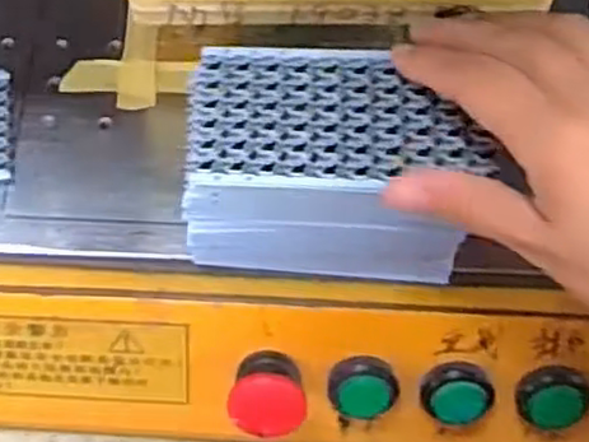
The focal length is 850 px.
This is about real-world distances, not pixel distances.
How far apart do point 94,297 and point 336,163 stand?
13.3cm

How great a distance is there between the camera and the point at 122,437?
0.43m

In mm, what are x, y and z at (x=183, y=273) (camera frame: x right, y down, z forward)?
(-53, 25, 393)

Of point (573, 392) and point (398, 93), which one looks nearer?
point (398, 93)

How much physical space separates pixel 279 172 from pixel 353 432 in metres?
0.16

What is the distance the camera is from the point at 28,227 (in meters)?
0.40

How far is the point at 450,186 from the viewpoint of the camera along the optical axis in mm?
304

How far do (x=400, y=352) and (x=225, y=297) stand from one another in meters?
0.09

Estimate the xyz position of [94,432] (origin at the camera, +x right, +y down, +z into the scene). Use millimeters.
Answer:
(-103, 109, 424)

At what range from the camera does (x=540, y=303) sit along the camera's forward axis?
15.36 inches

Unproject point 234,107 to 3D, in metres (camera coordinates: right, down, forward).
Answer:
(-0.025, -0.045, 0.338)

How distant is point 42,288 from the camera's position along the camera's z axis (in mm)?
384

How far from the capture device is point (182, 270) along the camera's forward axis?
0.39m

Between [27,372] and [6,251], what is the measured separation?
0.200 ft

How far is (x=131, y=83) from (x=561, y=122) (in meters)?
0.23

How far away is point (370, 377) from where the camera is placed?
0.40 metres

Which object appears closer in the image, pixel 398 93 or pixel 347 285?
pixel 398 93

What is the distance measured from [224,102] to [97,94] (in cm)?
12.3

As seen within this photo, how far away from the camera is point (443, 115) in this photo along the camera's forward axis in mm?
343

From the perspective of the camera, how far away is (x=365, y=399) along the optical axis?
0.40 metres
